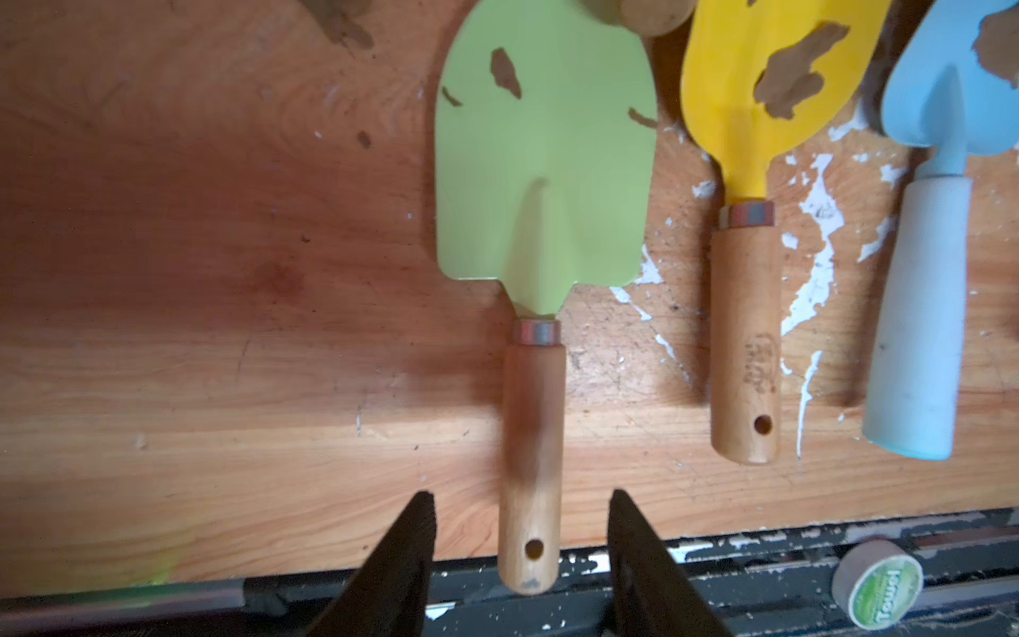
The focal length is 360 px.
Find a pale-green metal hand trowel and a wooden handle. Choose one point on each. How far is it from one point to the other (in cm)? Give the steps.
Pale-green metal hand trowel: at (545, 165), depth ≈ 12.6 cm
Wooden handle: at (745, 319), depth ≈ 12.6 cm
Difference across the image ≈ 8.7 cm
Depth difference = 12.6 - 12.6 = 0.0 cm
Distance = √(difference across the image² + depth difference²) = √(8.7² + 0.0²) = 8.7 cm
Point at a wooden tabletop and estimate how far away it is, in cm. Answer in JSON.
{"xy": [220, 387], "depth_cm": 12.8}
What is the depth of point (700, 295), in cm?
14.7
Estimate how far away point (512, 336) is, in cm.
13.1
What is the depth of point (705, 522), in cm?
17.3
